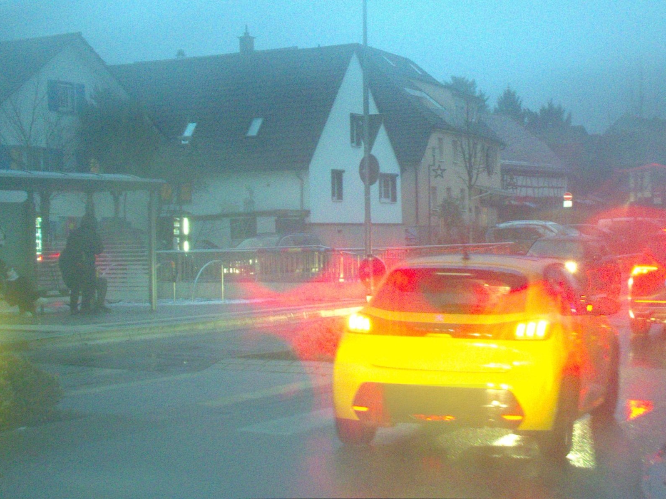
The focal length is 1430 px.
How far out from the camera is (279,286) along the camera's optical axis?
29.6 m

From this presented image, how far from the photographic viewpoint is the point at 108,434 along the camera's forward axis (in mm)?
10770

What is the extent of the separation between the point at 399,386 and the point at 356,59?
52.2 metres

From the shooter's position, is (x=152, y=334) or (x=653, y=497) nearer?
(x=653, y=497)

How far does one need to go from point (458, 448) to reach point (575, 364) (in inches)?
39.7

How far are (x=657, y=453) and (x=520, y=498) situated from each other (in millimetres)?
1942

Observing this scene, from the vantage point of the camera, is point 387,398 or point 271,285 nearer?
point 387,398

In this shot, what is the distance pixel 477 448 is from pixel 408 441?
466 mm

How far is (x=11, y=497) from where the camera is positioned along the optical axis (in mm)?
8475

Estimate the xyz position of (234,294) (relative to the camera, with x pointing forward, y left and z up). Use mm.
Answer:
(28304, 1948, -877)

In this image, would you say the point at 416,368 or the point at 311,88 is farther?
the point at 311,88

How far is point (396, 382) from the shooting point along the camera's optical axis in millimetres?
9661

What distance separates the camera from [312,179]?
58.0 m

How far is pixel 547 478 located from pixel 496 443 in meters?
0.41

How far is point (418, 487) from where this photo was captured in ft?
30.9

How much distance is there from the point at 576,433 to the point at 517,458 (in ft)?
1.54

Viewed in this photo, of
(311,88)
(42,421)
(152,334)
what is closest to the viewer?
(42,421)

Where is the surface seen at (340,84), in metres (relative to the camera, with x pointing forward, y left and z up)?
(60.22, -0.32, 6.94)

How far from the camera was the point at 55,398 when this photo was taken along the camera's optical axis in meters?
11.2

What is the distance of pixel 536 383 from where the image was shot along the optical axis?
9499 millimetres

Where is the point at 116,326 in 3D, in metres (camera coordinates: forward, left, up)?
(20.72, 3.13, -1.10)

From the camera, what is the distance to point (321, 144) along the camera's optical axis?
58322 millimetres

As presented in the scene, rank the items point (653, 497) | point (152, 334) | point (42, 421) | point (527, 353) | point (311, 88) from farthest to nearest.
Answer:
point (311, 88)
point (152, 334)
point (42, 421)
point (527, 353)
point (653, 497)
